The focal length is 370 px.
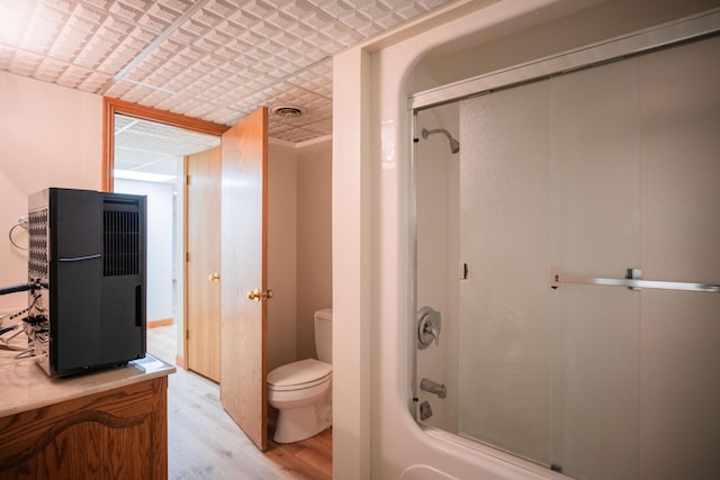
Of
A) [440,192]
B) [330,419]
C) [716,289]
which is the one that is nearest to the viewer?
[716,289]

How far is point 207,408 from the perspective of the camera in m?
2.80

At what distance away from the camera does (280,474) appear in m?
2.01

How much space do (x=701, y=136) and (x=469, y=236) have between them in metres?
1.00

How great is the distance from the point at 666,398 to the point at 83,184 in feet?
10.1

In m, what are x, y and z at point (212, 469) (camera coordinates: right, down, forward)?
(-0.83, 1.28, 2.04)

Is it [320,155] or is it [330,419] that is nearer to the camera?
[330,419]

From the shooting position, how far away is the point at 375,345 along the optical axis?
166 cm

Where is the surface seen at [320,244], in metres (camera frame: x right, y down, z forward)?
(-0.33, 0.04, 3.06)

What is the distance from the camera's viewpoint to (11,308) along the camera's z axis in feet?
6.11

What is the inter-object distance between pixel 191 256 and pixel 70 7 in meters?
2.53

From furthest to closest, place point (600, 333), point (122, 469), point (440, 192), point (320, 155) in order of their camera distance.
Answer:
point (320, 155) > point (440, 192) > point (600, 333) > point (122, 469)

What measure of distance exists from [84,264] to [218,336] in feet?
7.49

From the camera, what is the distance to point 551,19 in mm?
1324

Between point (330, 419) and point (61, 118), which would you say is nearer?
point (61, 118)

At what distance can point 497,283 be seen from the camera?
6.31 feet

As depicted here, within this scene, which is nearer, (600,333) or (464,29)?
(464,29)

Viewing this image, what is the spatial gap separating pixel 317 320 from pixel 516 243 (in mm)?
1587

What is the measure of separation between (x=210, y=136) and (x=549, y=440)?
116 inches

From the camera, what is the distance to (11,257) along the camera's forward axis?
74.4 inches

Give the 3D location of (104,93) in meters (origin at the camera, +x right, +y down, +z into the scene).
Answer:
(-1.50, -0.86, 2.14)

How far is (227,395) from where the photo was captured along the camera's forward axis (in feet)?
8.67

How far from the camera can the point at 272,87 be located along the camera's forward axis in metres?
2.08
